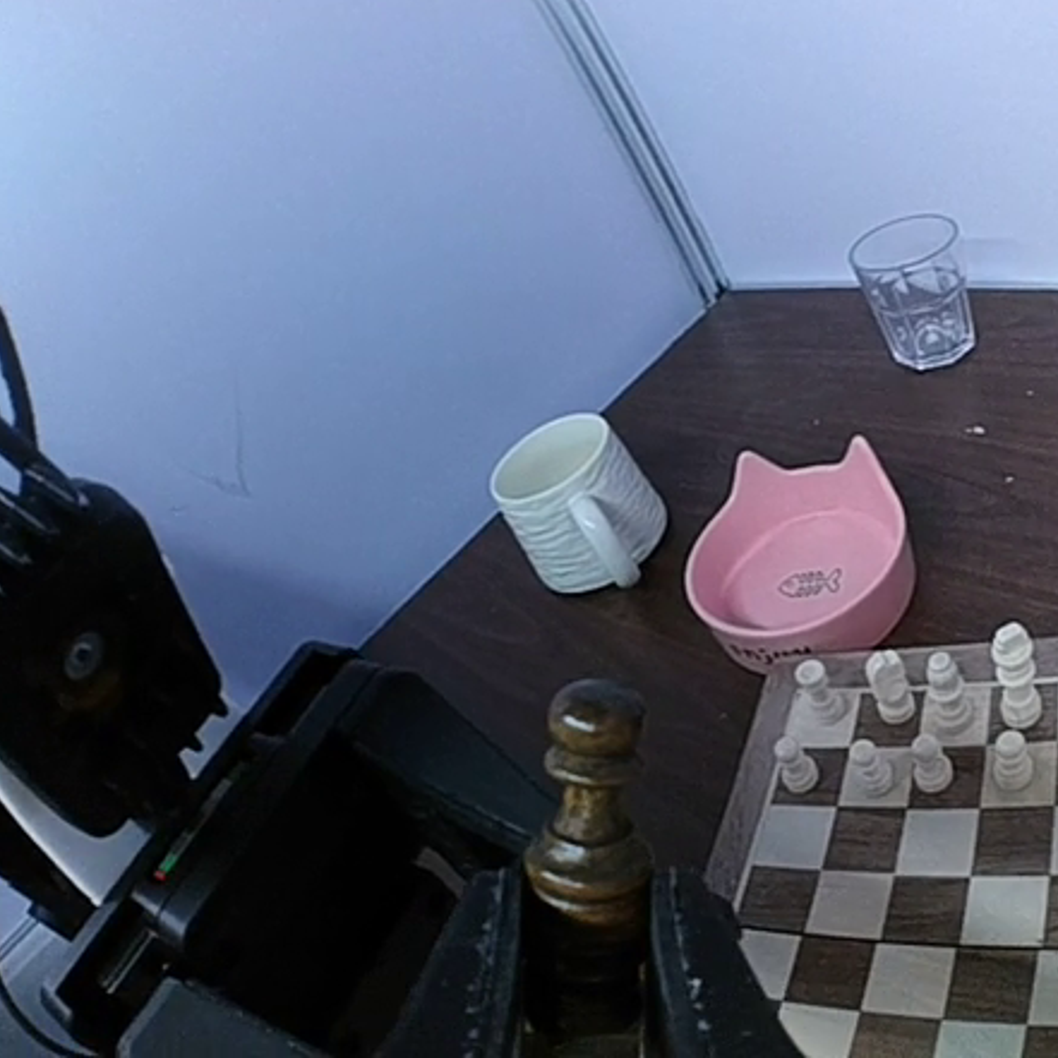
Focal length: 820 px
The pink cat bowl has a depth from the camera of forty-five centimetres.
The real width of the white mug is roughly nine centimetres.
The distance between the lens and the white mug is fifty-one centimetres.
